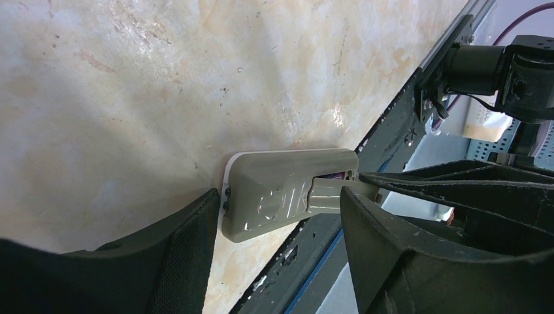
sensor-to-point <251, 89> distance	5.9 inches
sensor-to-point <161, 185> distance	5.0 inches
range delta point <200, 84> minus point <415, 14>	-6.3 inches
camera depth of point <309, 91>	7.5 inches
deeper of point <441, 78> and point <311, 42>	Point <441, 78>
